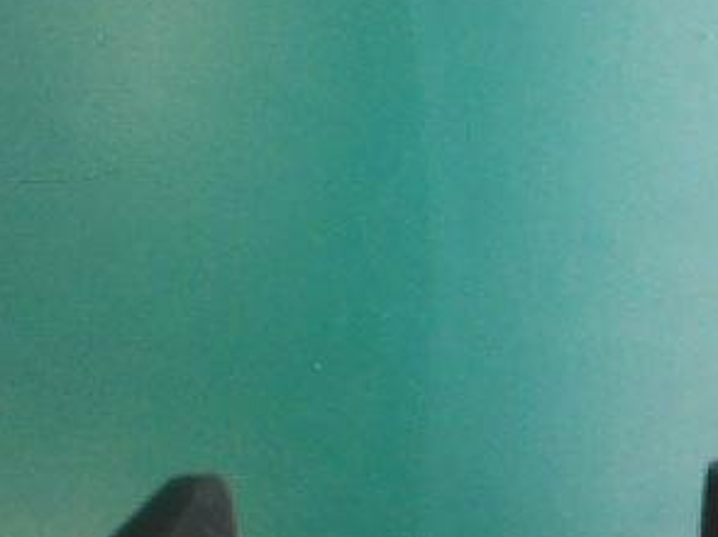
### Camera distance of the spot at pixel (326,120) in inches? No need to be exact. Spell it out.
thirteen inches

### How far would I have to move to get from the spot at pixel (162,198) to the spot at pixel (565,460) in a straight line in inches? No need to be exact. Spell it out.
five inches

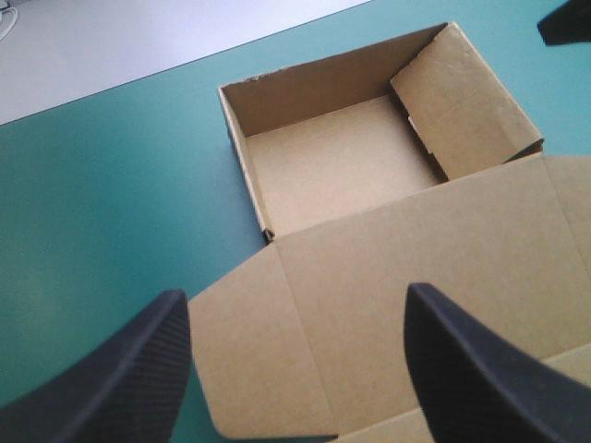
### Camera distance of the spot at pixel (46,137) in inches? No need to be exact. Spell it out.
twenty-two inches

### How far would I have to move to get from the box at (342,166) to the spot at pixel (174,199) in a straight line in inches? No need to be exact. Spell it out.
eight inches

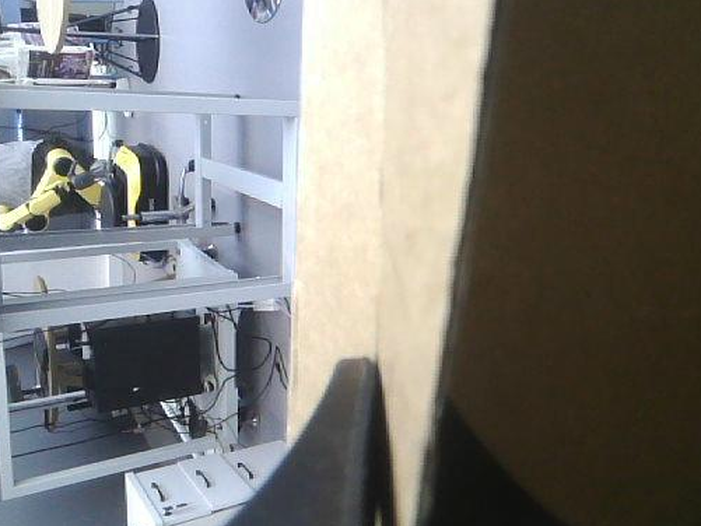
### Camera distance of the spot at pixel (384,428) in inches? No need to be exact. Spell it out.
four inches

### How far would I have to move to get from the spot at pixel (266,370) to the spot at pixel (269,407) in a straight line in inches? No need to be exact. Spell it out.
six inches

